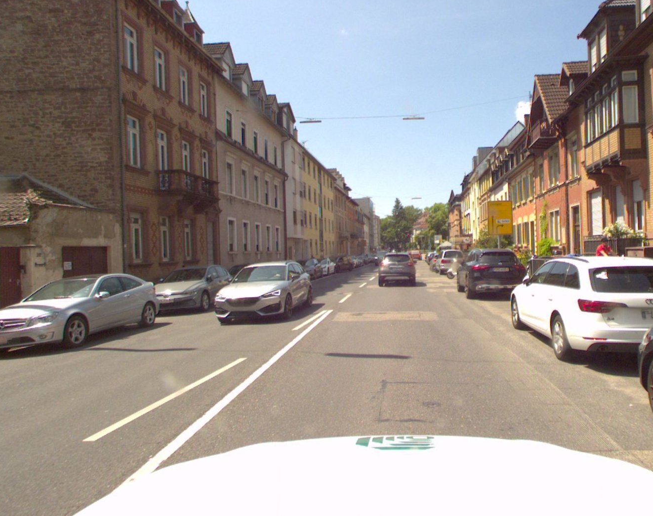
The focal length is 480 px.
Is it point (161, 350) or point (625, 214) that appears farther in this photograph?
point (625, 214)

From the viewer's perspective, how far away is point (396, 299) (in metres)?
16.1

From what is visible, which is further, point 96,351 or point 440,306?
point 440,306

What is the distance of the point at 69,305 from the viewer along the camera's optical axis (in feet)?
33.9

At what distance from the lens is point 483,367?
627 centimetres

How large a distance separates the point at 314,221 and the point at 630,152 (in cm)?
3894

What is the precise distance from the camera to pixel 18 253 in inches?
574

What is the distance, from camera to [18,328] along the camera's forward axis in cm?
958

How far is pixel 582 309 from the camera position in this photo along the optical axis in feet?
18.9

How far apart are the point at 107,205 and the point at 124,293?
24.6 feet

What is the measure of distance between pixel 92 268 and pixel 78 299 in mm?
5661

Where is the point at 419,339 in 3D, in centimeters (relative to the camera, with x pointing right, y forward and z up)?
(173, 857, -145)

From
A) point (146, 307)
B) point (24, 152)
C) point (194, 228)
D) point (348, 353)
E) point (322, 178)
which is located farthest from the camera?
point (322, 178)

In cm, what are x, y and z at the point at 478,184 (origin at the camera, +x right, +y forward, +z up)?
(2005, 6066, 944)

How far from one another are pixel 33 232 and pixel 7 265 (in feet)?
3.90

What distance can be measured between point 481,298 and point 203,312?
8.94 meters

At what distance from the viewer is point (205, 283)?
16191mm

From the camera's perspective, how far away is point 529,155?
30.8m

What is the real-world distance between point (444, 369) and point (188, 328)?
25.5 ft

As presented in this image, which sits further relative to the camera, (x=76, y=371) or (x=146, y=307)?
(x=146, y=307)

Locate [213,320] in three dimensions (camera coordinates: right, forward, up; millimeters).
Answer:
(-2928, 13527, -1663)

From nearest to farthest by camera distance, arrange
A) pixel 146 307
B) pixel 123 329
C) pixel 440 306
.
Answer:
pixel 123 329 < pixel 146 307 < pixel 440 306

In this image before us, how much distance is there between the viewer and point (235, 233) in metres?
29.8
